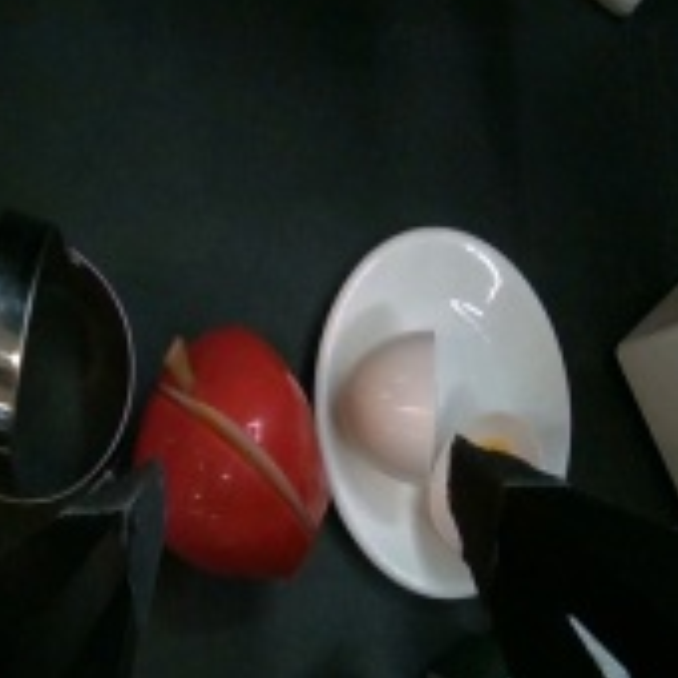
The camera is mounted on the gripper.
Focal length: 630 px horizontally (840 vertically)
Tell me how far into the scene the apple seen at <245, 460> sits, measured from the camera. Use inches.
~6.8 in.

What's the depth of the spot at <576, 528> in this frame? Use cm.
~10.2 cm.

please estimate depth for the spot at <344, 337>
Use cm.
~22.6 cm.

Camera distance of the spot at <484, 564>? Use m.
~0.131 m.

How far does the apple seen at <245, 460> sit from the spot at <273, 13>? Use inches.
~5.7 in.

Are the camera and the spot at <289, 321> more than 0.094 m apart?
Yes.

